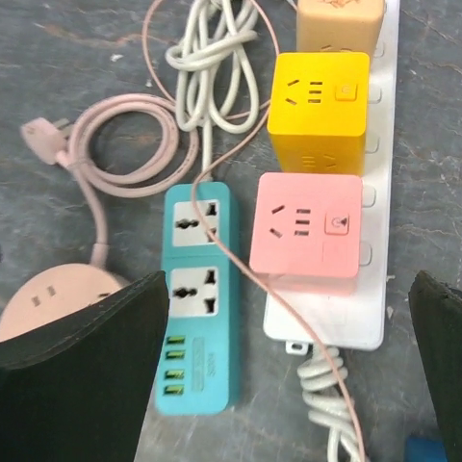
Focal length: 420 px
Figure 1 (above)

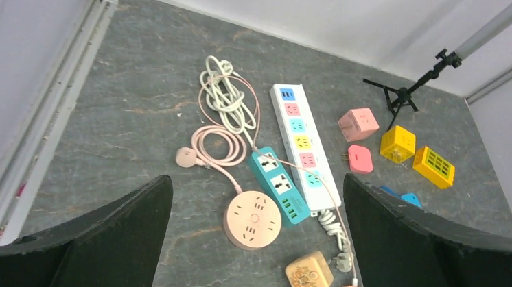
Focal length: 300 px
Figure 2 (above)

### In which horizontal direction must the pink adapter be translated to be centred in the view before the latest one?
left

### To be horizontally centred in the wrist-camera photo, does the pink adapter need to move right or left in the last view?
left

